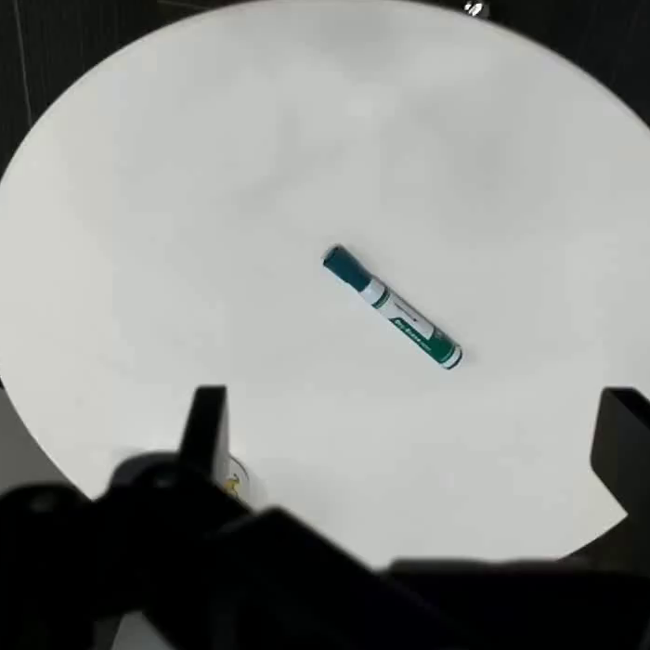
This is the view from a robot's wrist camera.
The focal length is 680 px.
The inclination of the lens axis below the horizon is 55°.
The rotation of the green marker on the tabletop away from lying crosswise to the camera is 43°.
